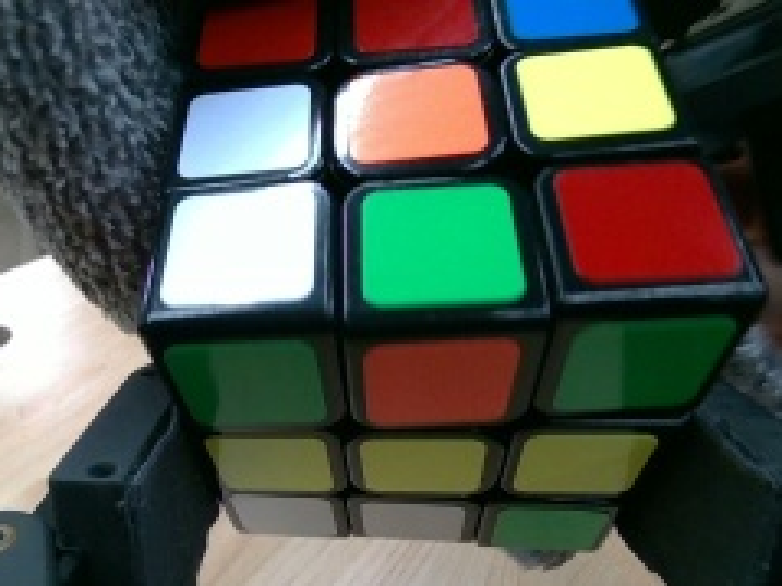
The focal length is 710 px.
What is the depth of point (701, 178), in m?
0.07
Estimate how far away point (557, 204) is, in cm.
7.1
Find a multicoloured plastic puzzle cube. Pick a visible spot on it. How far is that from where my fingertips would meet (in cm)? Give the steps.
Where the fingertips would meet: pixel (403, 439), depth ≈ 11.4 cm
Multicoloured plastic puzzle cube: pixel (456, 286), depth ≈ 6.9 cm
Ahead = object depth − fingertip depth = 6.9 − 11.4 = -4.5 cm
Right of the fingertips ≈ 0.1 cm
Down from the fingertips ≈ -1.8 cm
Straight-line distance = √(ahead² + right² + down²) = √((-4.5)² + 0.1² + (-1.8)²) = 4.8 cm
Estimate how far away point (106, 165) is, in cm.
9.3
